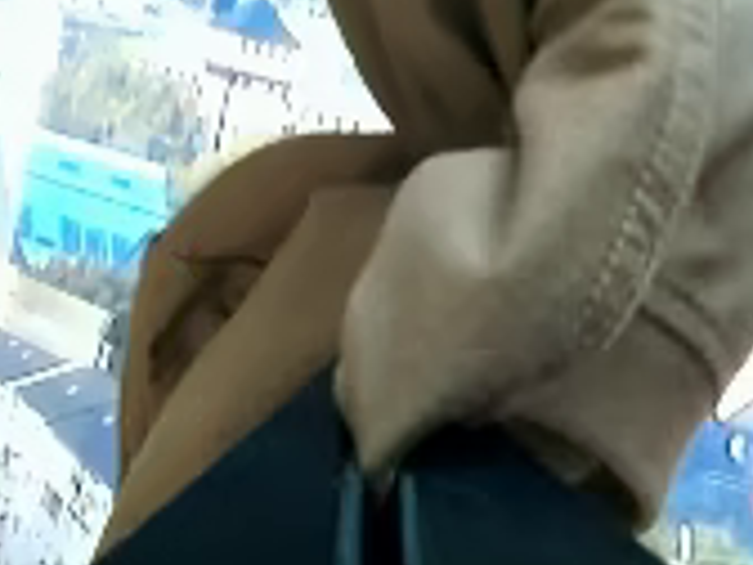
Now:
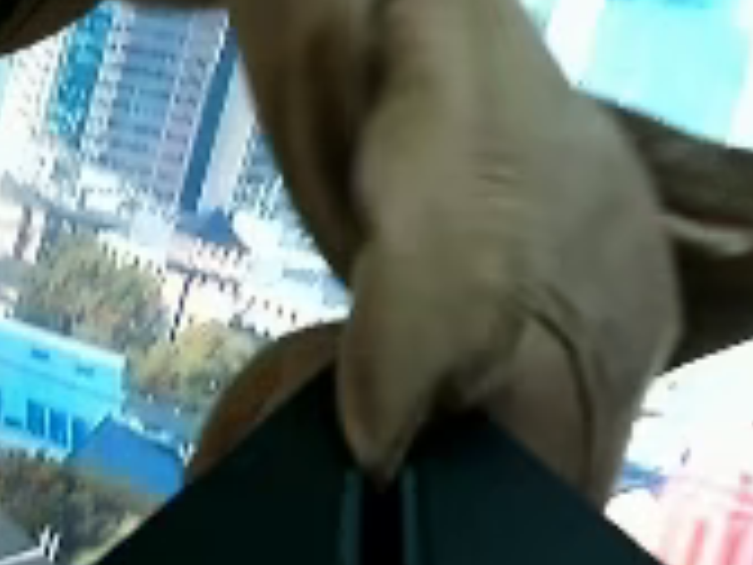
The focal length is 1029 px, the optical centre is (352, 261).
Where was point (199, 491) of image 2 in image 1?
on the gripper
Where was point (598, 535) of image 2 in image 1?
on the gripper
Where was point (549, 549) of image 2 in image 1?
on the gripper
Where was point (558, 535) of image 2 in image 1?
on the gripper
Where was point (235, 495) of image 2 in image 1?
on the gripper
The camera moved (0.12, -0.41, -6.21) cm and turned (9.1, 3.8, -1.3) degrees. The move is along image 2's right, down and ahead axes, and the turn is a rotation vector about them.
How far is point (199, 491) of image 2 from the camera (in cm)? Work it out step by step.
Match in image 1: it moves with the camera, so can't triangulate
Depth by eye ≈ 11.5 cm
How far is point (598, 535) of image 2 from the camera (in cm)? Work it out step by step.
Match in image 1: it moves with the camera, so can't triangulate
Depth by eye ≈ 10.5 cm
